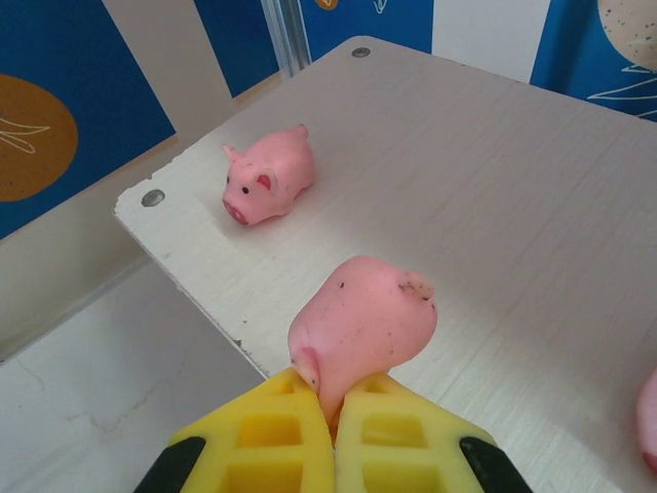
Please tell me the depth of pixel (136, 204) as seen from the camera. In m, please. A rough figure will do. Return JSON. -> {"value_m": 0.21}
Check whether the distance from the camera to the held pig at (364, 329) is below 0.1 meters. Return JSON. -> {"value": true}
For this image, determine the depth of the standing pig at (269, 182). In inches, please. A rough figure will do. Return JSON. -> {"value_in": 7}
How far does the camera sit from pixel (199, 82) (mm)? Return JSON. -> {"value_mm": 604}
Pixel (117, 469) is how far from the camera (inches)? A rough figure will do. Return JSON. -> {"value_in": 18}
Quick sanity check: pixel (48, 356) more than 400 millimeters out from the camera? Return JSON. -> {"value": true}
